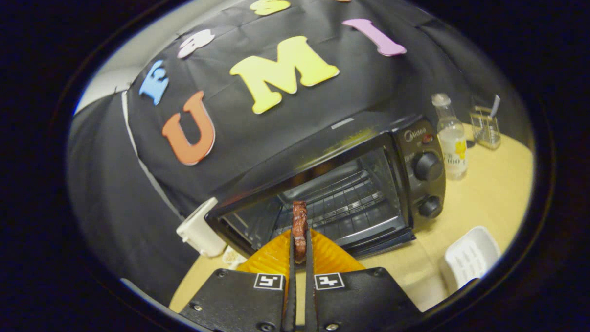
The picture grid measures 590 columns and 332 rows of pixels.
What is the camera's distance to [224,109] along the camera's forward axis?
1.710 feet

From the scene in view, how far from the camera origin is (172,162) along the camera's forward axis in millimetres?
566

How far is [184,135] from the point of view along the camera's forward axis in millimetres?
542

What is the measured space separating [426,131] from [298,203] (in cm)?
17.0

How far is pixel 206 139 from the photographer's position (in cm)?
54.8

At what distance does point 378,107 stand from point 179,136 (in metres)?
0.817

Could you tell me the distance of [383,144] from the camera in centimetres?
14.5

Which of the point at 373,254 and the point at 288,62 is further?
the point at 288,62

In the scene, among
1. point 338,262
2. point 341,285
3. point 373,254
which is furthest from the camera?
point 373,254

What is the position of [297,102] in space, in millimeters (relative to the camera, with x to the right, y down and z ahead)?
(7, -250, 500)

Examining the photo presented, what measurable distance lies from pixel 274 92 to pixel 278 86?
29mm

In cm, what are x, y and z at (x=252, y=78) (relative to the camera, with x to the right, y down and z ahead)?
(-16.0, -37.3, 48.9)

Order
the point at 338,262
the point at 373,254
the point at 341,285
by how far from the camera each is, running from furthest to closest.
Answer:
the point at 373,254 > the point at 338,262 > the point at 341,285

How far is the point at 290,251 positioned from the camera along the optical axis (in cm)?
9.6

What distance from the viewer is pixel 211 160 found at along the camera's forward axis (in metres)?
0.567

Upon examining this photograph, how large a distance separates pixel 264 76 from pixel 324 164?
0.517 m

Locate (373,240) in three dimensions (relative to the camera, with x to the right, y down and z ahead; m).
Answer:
(0.124, 0.133, 0.198)

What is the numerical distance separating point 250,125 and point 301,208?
461 millimetres

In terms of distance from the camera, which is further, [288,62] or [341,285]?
[288,62]

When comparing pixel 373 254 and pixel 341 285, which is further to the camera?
pixel 373 254

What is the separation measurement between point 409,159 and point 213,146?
2.010 feet

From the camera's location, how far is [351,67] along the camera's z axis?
443 millimetres

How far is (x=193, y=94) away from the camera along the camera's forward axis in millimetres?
501
